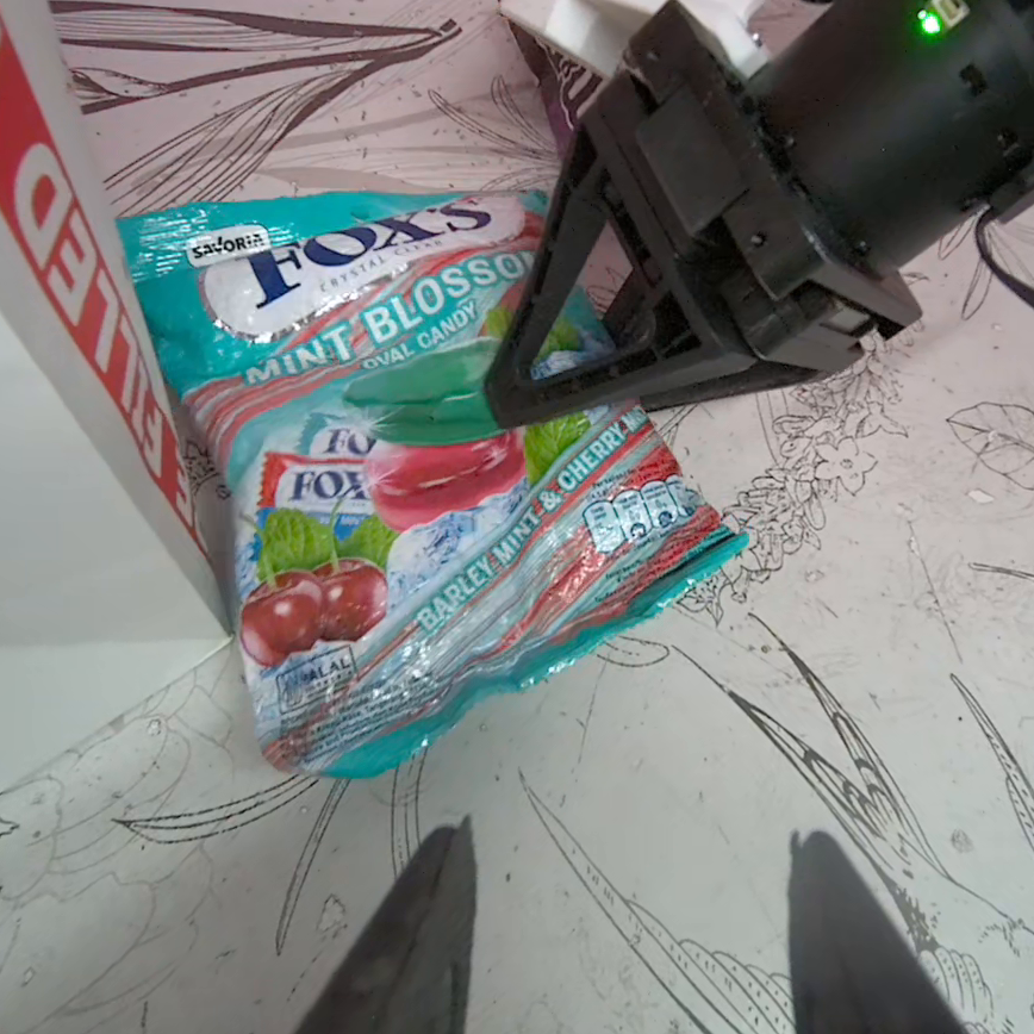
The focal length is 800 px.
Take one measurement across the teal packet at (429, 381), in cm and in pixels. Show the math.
Actual size ≈ 14.8 cm
Endpoints: (377, 195), (515, 687)
Size in pixels = √((515 - 377)² + (687 - 195)²) = 511 px
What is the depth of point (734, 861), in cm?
20.6
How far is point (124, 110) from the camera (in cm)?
30.3
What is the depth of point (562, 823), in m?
0.20
